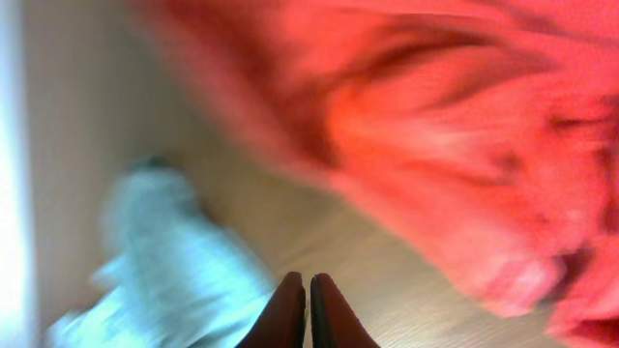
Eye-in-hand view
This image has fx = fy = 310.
Compute the depth of the surface at 321,147 in camera coordinates.
about 21.4 centimetres

Say the depth of the surface at 116,201.
about 38.8 centimetres

Roughly how far is the surface at 58,304 from the surface at 368,21 in the actual scene?
about 66.2 centimetres

Identify whichever of the surface at 92,150 and the surface at 58,304 lies farther from the camera.
the surface at 58,304

Find which of the surface at 368,21 and the surface at 549,72 lies farther from the camera.
the surface at 368,21

What's the range from the camera to the surface at 542,154?
about 15.3 centimetres

